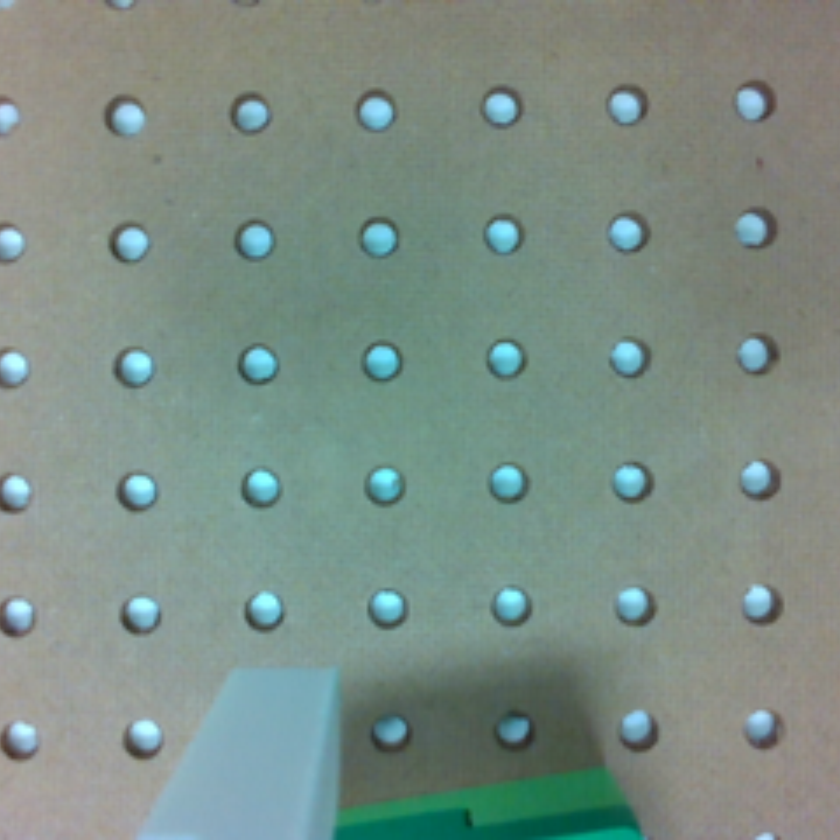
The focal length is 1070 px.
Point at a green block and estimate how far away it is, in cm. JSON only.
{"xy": [498, 806], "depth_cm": 20.1}
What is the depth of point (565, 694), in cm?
21.2
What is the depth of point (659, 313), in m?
0.210
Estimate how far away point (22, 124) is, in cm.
21.0
